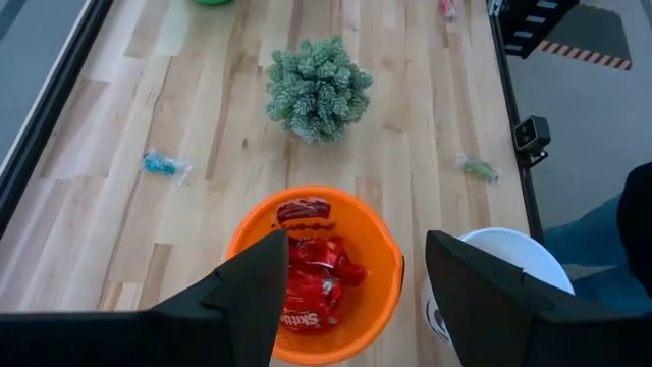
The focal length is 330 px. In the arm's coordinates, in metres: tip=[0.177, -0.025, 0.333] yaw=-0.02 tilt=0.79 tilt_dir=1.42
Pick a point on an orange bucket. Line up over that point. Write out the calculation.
Orange bucket: at (344, 218)
Going straight down, the gripper lands at: (307, 310)
Gap right in the picture ≈ 0.038 m
Gap up in the picture ≈ 0.096 m
Picture right, in the arm's axes = (cos(yaw), sin(yaw)) = (cos(-0.02), sin(-0.02)) = (1.000, -0.020)
Picture up, in the arm's axes = (-sin(yaw), cos(yaw)) = (0.020, 1.000)
Move = gap right × picture right + gap up × picture up = 0.038 × (1.000, -0.020) + 0.096 × (0.020, 1.000) = (0.040, 0.095) m
New position = tip + move = (0.177, -0.025) + (0.040, 0.095) = (0.217, 0.070) m
Distance to move = √(0.040² + 0.095²) = 0.103 m
Lined up already (within 0.02 m)? 0.103 ≥ 0.02, so no
